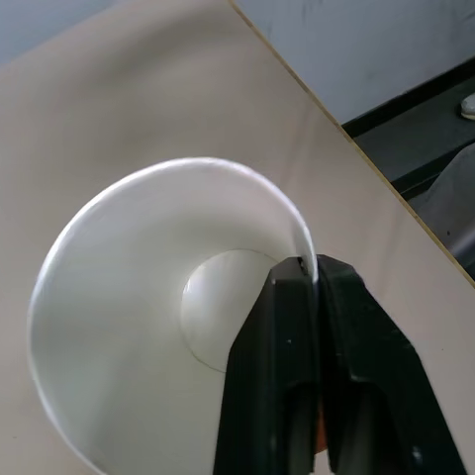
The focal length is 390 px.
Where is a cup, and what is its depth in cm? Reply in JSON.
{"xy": [150, 279], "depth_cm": 12.7}
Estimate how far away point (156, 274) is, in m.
0.130
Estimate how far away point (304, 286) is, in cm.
7.5
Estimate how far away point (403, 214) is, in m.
0.273
